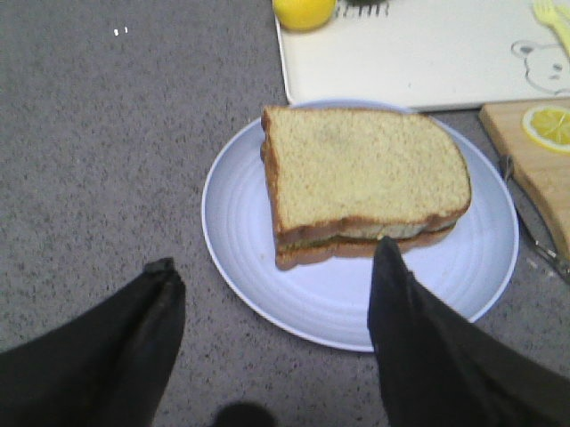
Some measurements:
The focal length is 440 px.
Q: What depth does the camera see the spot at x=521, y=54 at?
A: 46.9 cm.
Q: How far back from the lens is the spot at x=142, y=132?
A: 40.5 cm.
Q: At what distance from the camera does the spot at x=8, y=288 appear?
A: 31.0 cm.
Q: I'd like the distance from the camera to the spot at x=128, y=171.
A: 37.7 cm.
